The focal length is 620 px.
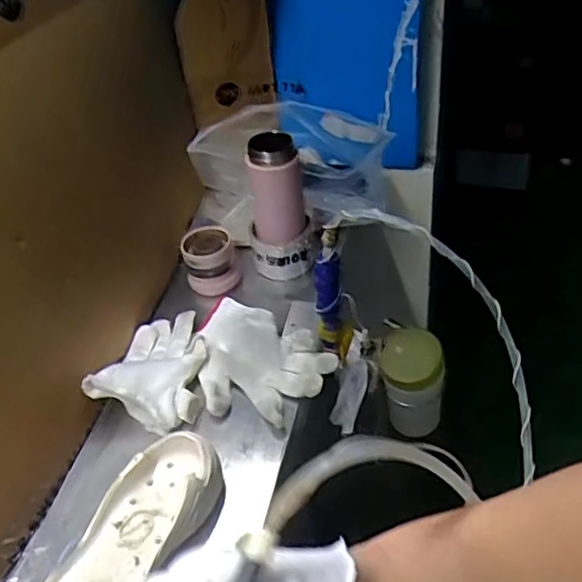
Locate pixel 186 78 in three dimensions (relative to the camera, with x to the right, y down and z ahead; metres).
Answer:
(-0.141, -0.288, 0.833)

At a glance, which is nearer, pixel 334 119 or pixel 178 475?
pixel 178 475

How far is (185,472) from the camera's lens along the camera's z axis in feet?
1.883

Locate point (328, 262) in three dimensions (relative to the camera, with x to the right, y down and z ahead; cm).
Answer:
(3.6, -2.8, 60.0)

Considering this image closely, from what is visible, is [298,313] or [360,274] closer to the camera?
[298,313]

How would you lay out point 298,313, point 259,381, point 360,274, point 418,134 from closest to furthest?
point 259,381 → point 298,313 → point 418,134 → point 360,274

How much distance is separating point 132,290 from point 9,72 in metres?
0.292

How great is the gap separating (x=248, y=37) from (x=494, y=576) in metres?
0.746

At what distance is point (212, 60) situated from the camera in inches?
32.67

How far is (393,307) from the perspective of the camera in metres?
1.329

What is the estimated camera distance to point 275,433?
62.6 cm

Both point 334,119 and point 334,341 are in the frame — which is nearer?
point 334,341

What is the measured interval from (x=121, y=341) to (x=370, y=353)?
0.998 ft

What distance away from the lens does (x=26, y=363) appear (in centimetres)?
56.7

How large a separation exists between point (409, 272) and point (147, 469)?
778 mm

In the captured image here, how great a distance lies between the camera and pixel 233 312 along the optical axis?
741 mm

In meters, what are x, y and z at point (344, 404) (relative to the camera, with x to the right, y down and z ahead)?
(0.063, 0.133, 0.723)

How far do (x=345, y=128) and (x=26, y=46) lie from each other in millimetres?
416

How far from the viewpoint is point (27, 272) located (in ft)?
1.793

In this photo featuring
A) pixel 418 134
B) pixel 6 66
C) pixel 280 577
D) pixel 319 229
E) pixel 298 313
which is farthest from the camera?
pixel 418 134

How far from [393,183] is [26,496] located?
0.703 m

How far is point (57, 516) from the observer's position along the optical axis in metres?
0.581

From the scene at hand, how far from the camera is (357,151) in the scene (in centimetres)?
87.3
